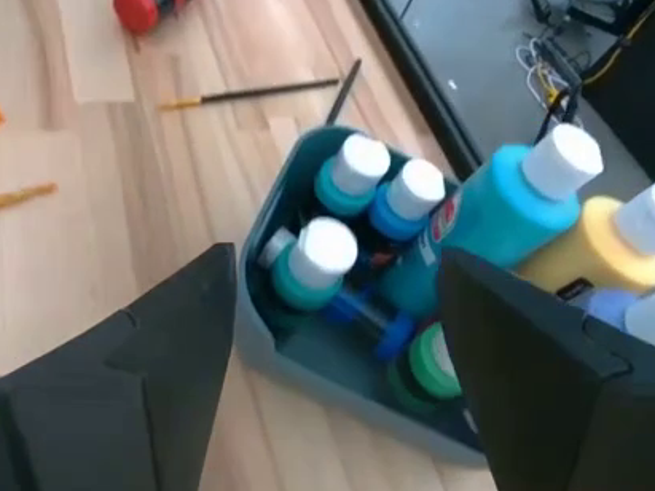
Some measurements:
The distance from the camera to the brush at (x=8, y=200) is 297 mm.
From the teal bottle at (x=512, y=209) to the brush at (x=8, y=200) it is 273 mm.
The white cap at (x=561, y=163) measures 32 mm across.
